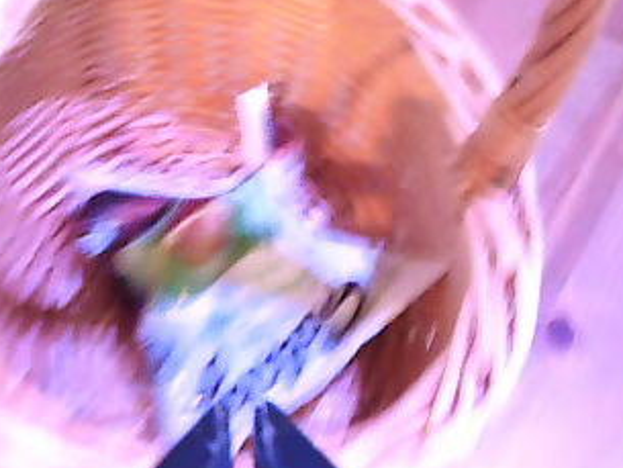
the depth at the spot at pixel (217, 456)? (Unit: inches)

about 4.4 in

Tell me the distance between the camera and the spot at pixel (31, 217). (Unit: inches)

about 12.5 in

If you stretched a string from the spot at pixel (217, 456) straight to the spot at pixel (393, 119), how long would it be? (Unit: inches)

about 8.5 in

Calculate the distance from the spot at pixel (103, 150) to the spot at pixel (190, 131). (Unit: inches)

about 1.6 in

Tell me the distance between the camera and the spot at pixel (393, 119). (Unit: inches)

about 12.4 in

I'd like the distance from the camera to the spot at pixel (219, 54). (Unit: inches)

about 13.6 in

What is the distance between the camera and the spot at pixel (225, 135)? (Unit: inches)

about 14.8 in

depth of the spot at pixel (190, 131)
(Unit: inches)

about 14.8 in

